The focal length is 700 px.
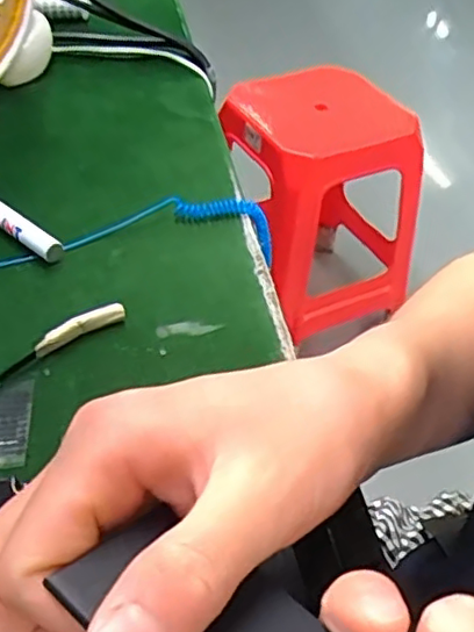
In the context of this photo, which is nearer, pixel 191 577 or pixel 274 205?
pixel 191 577

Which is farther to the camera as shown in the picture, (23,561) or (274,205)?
(274,205)

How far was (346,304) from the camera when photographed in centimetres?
135.6

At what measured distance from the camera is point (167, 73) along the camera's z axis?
668 mm

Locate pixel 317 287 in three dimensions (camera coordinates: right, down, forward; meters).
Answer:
(0.200, -0.070, 1.744)

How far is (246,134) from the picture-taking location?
1.19 metres

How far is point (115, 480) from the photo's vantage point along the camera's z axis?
0.17 m

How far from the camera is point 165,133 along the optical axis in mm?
598

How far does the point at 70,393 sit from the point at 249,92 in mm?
926

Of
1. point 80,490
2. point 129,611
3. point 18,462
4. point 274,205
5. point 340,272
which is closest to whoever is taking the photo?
point 129,611

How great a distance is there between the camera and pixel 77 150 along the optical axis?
0.58 m

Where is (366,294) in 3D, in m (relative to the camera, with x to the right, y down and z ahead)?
(0.253, -0.041, 1.371)

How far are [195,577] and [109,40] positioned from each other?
63.4cm

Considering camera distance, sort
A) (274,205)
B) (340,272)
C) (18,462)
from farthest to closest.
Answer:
(340,272) → (274,205) → (18,462)

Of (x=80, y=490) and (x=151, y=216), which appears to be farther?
(x=151, y=216)

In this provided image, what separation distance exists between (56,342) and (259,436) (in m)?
0.26

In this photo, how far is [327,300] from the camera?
4.382 ft

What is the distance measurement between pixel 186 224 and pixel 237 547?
37.3 cm

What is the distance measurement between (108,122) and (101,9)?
5.57 inches

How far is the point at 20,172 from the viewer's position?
21.59 inches

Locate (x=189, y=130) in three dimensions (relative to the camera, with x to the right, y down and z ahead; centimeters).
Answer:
(-4.0, -15.7, 60.0)

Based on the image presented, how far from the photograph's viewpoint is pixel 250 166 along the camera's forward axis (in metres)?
1.20

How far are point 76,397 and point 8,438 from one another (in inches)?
1.75
